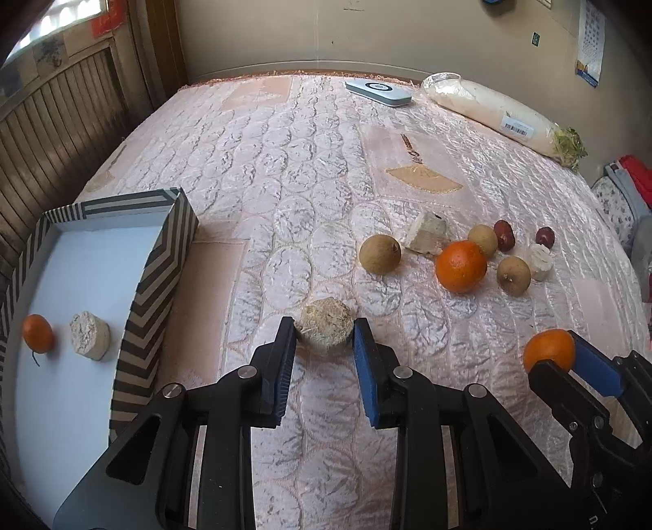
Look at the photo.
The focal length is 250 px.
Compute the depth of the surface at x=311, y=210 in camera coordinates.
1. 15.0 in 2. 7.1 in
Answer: 2
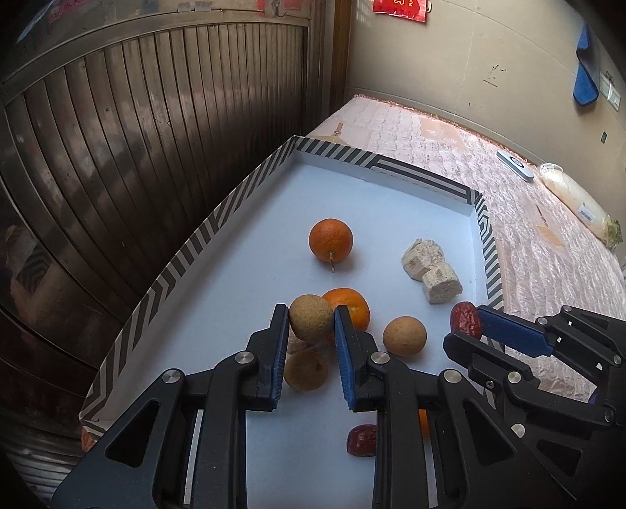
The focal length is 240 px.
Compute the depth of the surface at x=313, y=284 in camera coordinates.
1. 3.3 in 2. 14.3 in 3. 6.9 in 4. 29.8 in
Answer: 3
